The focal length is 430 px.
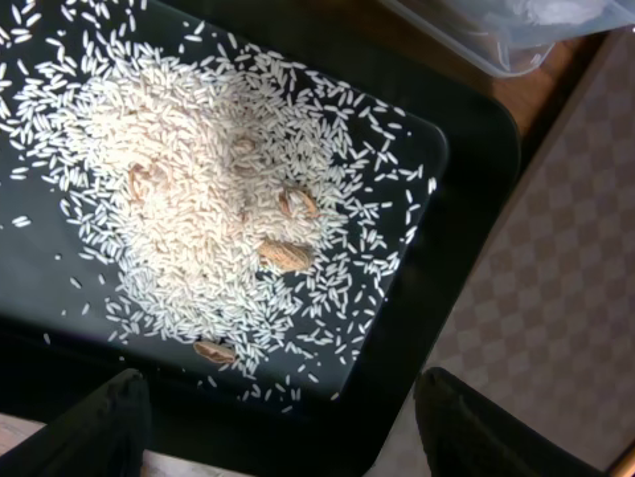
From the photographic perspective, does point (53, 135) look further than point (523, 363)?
No

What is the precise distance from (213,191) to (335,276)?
7.3 centimetres

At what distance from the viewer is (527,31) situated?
18.3cm

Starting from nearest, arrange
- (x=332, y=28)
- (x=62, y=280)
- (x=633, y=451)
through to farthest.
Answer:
(x=332, y=28)
(x=62, y=280)
(x=633, y=451)

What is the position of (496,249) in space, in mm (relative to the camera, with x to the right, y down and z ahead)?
(92, 6, 230)

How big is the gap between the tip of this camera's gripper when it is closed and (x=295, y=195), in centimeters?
11.6

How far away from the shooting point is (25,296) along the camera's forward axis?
0.187 m

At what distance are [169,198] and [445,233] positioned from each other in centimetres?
12.9

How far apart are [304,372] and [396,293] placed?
63mm

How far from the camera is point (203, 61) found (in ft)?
0.589

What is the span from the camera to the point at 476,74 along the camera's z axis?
0.207 metres

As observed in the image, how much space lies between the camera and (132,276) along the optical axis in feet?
0.637

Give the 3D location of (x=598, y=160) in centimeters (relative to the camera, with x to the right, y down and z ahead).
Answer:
(14.1, -3.9, 22.9)

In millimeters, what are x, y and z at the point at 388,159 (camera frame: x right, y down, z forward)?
(33, -37, 208)

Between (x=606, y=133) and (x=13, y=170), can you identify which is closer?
(x=13, y=170)

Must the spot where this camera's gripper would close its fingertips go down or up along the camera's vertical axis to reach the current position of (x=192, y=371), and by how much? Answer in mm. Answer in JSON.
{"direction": "down", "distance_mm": 34}

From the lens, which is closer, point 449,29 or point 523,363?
point 449,29

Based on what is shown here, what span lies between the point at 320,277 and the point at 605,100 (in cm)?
16.4

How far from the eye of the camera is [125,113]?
177 mm

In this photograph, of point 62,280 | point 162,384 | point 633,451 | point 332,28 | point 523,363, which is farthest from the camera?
point 633,451

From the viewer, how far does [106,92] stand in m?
0.174

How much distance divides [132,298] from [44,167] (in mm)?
70

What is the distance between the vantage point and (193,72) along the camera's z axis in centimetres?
17.9

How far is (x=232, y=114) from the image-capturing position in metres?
0.186

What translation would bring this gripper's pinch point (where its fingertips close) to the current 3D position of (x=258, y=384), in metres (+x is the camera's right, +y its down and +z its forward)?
(-0.022, 0.043, 0.127)

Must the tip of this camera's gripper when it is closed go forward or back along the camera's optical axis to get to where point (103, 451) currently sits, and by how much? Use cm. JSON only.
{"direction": "back", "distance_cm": 1.8}

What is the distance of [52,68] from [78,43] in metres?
0.015
